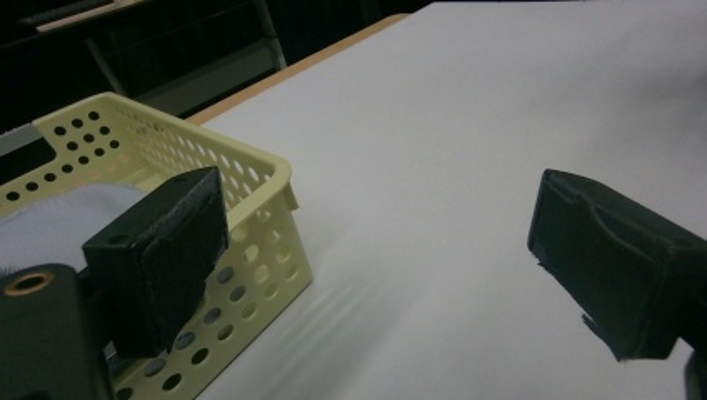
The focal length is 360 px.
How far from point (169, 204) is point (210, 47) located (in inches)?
88.12

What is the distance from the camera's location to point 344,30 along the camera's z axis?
2.55 meters

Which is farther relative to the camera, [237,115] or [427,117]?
[237,115]

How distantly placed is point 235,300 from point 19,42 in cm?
106.7

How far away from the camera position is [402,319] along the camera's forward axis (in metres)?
0.19

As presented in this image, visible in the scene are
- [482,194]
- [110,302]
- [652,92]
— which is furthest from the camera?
[652,92]

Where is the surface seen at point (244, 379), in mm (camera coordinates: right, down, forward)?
(-56, 91, 183)

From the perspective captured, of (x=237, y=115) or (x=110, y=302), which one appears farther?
(x=237, y=115)

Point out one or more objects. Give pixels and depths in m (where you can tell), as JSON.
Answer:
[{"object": "basket", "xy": [259, 207], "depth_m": 0.156}, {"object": "cloth", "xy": [52, 225]}]

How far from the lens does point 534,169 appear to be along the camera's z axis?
26.3 centimetres

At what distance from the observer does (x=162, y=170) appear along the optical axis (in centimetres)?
33.9

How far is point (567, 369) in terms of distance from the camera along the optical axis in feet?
0.52

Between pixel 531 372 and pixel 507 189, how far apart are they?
129 millimetres

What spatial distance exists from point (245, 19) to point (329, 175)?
2095 millimetres

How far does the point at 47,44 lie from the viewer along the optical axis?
0.88 meters

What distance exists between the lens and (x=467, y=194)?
25.6cm

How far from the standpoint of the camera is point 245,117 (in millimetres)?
434

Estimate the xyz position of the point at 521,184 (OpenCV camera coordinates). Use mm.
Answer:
(118, -11, 254)
